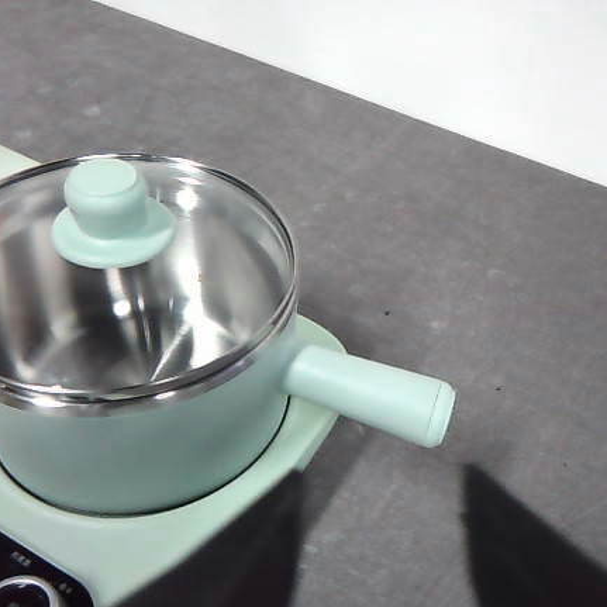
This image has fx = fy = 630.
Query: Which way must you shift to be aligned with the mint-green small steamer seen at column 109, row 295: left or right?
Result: left
